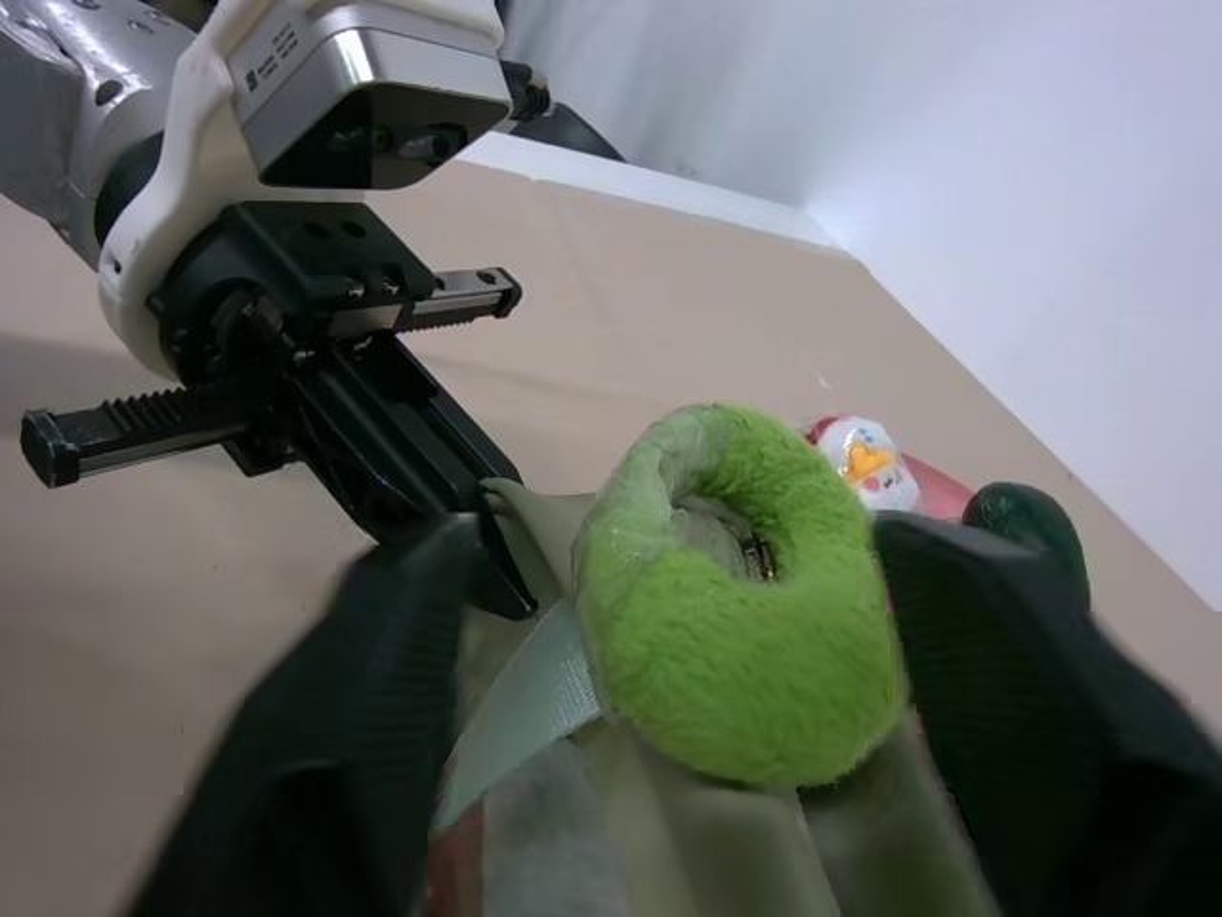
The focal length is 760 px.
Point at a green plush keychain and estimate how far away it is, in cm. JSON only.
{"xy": [760, 679], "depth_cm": 9.2}
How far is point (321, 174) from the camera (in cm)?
14.8
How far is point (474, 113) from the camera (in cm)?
15.0
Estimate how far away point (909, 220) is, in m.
0.78
